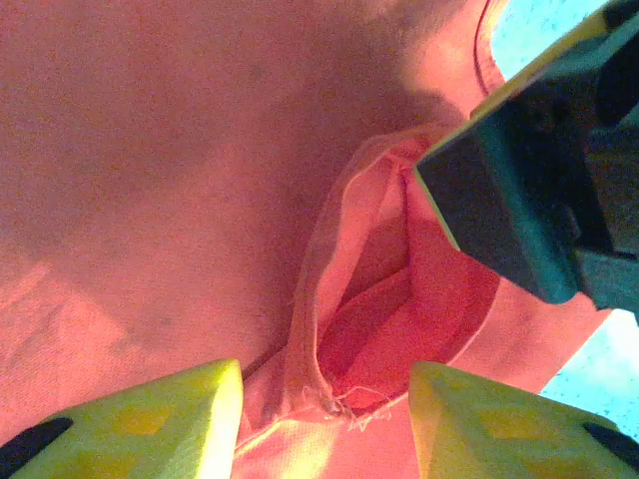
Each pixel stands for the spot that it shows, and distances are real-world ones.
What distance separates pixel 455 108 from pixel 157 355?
181 mm

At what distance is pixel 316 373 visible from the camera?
11.9cm

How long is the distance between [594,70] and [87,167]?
0.163 m

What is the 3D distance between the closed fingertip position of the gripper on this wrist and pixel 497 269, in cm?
6.3

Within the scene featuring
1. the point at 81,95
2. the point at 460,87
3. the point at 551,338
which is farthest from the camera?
the point at 551,338

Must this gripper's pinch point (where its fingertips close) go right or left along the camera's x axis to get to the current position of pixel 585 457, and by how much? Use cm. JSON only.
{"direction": "right", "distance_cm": 3.7}

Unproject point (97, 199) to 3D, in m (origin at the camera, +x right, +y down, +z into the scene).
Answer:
(-0.088, -0.016, 0.154)

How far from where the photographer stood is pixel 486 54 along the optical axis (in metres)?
0.193

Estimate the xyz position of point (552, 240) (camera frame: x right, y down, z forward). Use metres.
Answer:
(0.059, 0.001, 0.098)

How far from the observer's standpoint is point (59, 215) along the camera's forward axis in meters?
0.151

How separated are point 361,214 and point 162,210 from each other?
3.27 inches

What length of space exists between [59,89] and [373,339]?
16.6 cm

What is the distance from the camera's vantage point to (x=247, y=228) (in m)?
0.171

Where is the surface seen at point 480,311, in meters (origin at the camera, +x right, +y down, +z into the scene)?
(0.065, 0.029, 0.156)

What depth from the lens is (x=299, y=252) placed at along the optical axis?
0.585 ft

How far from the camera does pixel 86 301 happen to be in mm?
156

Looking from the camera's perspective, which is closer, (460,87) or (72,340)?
(72,340)

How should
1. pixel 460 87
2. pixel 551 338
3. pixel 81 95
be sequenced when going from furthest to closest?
pixel 551 338, pixel 460 87, pixel 81 95

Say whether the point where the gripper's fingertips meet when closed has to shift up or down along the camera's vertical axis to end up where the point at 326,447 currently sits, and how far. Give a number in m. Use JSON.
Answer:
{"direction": "down", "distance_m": 0.068}

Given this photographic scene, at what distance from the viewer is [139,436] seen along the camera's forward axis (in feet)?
0.201

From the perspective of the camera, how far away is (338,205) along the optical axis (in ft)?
0.437

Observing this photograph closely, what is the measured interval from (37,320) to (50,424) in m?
0.112

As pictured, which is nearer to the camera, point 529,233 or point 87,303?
point 529,233

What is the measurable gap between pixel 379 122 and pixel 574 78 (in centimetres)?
11.9

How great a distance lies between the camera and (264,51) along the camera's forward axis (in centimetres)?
16.6

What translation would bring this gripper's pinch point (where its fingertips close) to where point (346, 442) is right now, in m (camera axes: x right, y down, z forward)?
(0.013, 0.068, 0.101)
